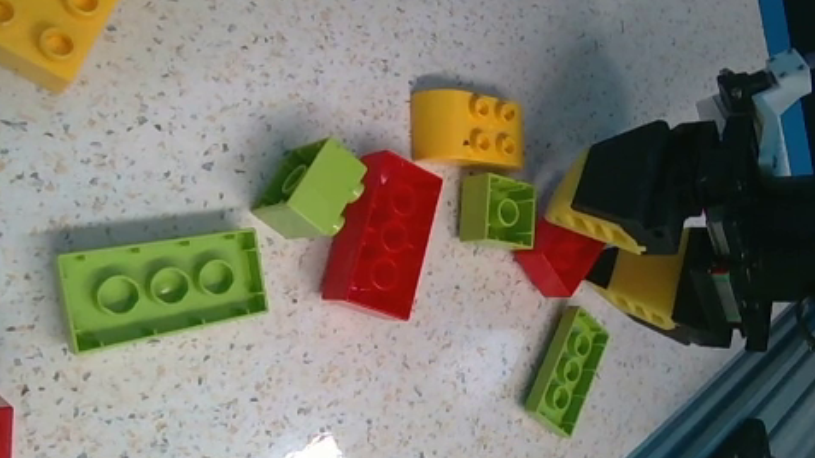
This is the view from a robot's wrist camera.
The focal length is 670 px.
Would the small yellow lego at <33, 14> sit on the right once the photo is rotated through 180 degrees? yes
If the two vertical halves of the frame changed places, would the green lego at <151, 289> be found to the left of the centre line? no
Which side of the green lego at <151, 289>, left or right in the camera view, faces away from the green brick at <564, 378>? left
Does the green brick at <564, 378> sit sideways between the small yellow lego at <33, 14> and the image's left edge? no
Assuming they are the same real size, which would fill more of this camera's frame, the green brick at <564, 378> or the green lego at <151, 289>? the green lego
